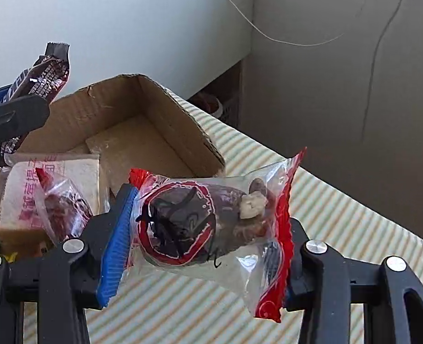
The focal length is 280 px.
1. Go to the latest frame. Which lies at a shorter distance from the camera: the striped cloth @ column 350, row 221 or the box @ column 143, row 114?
It looks like the striped cloth is nearer.
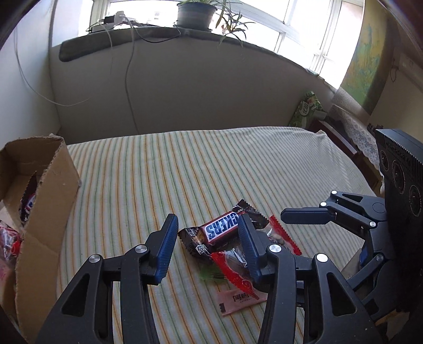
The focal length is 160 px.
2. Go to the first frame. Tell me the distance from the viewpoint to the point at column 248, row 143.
Depth: 29.7 cm.
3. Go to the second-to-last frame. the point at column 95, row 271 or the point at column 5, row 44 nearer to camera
Closer: the point at column 95, row 271
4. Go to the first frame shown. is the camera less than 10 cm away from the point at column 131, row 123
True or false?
False
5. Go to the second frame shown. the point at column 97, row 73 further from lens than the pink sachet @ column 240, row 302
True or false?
True
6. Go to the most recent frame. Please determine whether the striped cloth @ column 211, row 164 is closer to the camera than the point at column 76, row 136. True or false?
True
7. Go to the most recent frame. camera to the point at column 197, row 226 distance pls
Around 15.6 cm.
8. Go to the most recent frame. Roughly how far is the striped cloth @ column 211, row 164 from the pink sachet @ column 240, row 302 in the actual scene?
That's roughly 16.8 cm.
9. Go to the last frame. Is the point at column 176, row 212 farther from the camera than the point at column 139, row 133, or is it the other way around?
The point at column 139, row 133, I'd say.
